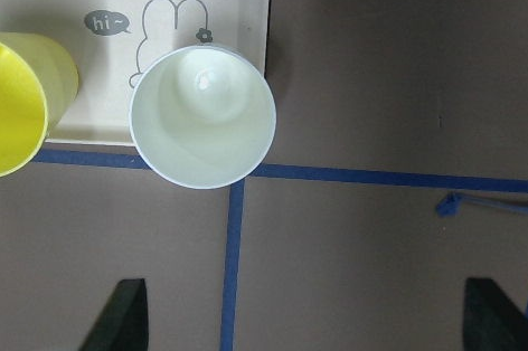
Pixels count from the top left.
The white IKEA cup at (204, 116) is to the right of the end effector, true? Write 1 for yes and 0 for no.
0
Estimate how much forward motion is left before the fingertips draw even with the white IKEA cup at (204, 116). I need it in cm.
20.0
